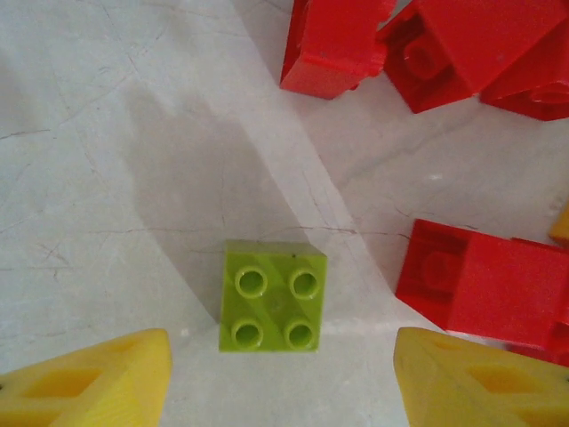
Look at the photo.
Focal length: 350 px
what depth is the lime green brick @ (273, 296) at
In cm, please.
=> 10.6 centimeters
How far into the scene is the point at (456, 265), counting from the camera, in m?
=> 0.107 meters
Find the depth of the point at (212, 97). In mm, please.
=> 116 millimeters
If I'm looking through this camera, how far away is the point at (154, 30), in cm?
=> 11.0 centimeters
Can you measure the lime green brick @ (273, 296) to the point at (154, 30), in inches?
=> 3.6 inches
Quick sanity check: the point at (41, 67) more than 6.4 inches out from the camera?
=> No
